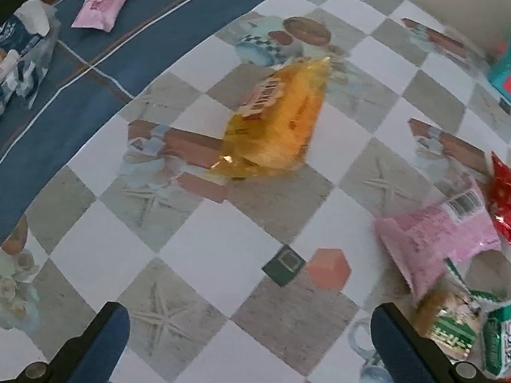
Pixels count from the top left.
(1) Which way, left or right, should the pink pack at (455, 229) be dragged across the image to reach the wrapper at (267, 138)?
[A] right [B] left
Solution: B
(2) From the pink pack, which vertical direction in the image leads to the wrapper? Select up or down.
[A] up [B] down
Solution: A
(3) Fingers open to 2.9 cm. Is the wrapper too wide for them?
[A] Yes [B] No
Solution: A
